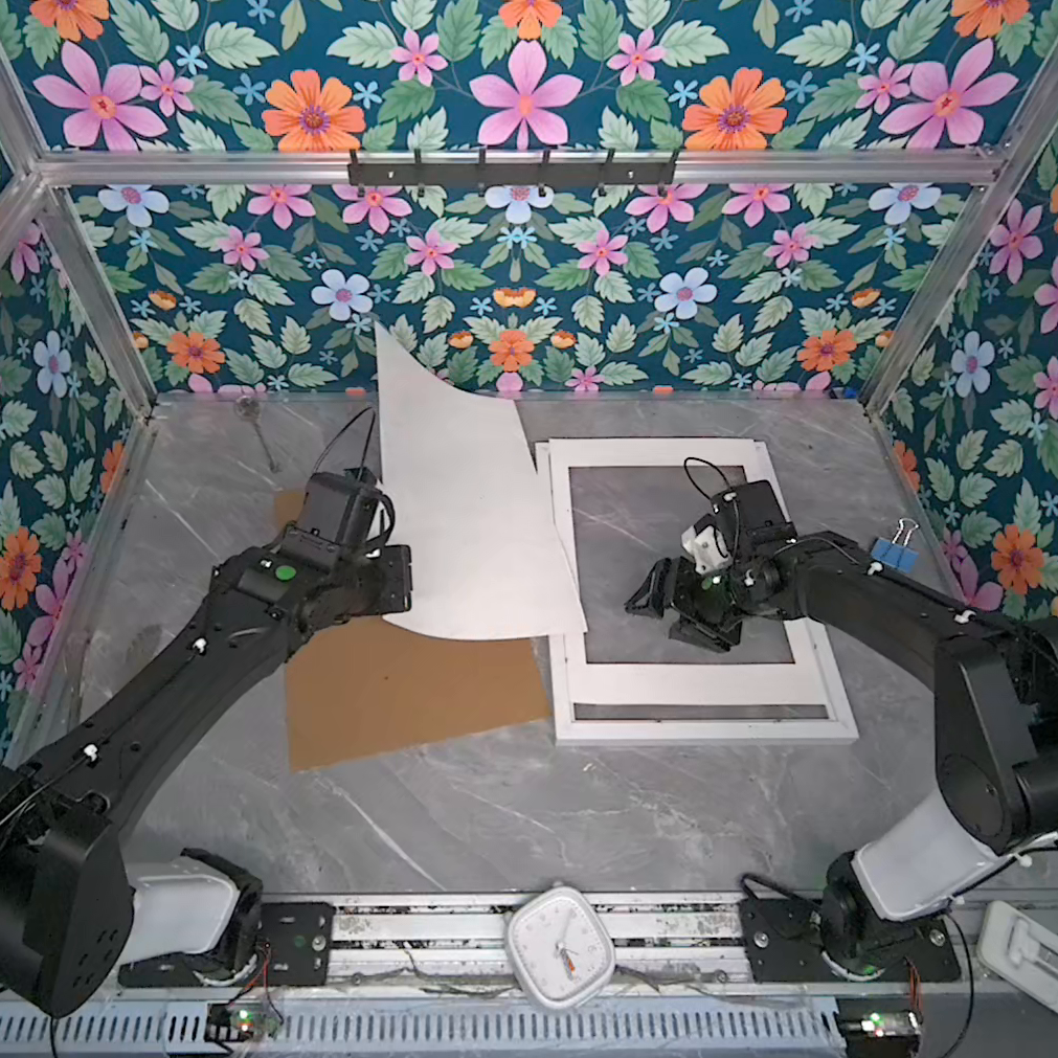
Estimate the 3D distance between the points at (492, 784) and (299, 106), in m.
0.808
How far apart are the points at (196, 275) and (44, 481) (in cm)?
34.6
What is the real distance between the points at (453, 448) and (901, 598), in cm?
65.4
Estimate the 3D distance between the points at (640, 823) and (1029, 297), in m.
0.778
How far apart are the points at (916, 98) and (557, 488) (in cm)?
63.8
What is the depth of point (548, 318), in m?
1.149
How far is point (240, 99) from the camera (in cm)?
89.1
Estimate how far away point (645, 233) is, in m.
1.042
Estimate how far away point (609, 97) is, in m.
0.893
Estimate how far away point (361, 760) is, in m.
0.870
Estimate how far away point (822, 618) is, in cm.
64.7
